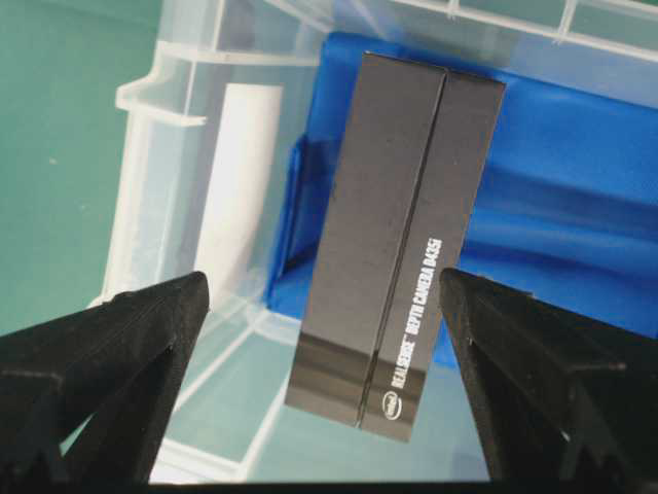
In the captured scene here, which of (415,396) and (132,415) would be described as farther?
(415,396)

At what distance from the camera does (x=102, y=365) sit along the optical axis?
9.8 centimetres

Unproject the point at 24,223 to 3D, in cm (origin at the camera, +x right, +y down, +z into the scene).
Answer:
(-19.5, -2.2, 43.2)

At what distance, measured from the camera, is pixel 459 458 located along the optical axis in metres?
0.312

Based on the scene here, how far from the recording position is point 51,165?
418mm

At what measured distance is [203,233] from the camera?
251 millimetres

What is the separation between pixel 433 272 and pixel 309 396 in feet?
0.239

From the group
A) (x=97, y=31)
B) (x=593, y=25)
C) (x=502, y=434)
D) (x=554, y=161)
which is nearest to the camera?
(x=502, y=434)

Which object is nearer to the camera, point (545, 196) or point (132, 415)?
point (132, 415)

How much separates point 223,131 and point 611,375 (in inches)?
7.13

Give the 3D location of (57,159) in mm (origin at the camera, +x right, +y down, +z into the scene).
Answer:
(-167, -61, 416)

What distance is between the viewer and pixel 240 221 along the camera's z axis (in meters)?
0.285

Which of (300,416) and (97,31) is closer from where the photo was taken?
(300,416)

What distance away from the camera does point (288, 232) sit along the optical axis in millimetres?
338

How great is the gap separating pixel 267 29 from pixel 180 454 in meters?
0.163

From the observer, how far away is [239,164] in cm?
26.4

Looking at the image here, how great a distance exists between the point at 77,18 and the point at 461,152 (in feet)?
0.886

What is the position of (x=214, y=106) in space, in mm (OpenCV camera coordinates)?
(-38, -52, 228)

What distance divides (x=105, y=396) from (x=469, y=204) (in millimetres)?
168

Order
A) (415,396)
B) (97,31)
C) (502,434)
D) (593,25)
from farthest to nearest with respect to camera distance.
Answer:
1. (97,31)
2. (415,396)
3. (593,25)
4. (502,434)

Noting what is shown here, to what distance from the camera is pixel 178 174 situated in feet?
0.715

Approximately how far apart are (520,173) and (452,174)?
95 mm

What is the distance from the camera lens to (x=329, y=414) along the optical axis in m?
0.270
